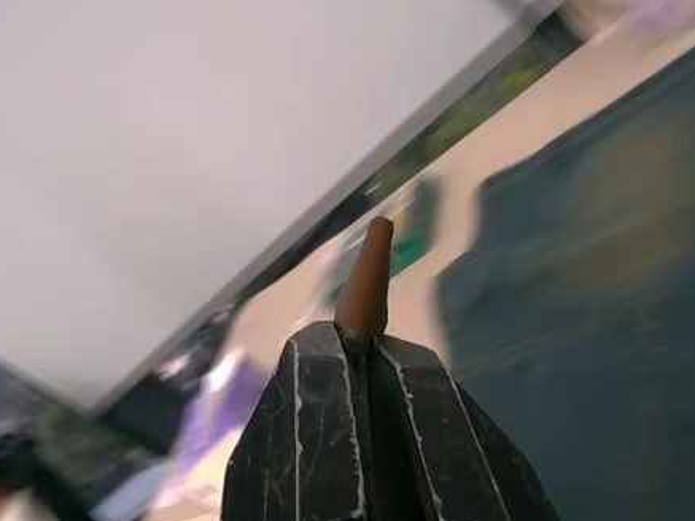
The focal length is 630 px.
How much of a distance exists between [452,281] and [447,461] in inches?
17.19

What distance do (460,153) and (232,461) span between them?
0.607 metres

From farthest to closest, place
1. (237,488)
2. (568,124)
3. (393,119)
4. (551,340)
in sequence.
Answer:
1. (393,119)
2. (568,124)
3. (551,340)
4. (237,488)

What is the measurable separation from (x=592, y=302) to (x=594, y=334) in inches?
0.94

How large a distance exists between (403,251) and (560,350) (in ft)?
0.812

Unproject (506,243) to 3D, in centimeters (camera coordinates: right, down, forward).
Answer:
(11.6, -1.2, 46.9)

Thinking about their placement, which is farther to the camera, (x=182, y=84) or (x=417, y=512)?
(x=182, y=84)

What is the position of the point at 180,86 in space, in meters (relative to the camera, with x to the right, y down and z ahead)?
(-0.235, -0.244, 0.869)

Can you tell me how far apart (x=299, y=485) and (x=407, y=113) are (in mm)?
779

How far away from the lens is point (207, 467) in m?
0.565

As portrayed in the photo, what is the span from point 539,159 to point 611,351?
0.715 feet

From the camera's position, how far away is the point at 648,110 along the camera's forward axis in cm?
42.5

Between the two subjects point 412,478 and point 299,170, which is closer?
point 412,478

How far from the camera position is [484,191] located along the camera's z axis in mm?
541

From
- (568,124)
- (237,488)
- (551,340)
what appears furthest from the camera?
(568,124)

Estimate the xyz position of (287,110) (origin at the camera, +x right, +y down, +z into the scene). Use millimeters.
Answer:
(-83, -203, 848)

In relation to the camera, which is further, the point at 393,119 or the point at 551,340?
the point at 393,119

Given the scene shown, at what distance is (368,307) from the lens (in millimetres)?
90

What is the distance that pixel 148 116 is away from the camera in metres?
0.914

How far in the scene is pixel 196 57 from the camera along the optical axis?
83.6 centimetres

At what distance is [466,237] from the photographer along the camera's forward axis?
1.758 feet

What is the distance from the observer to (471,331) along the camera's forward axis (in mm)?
439

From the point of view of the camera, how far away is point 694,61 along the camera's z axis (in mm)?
410
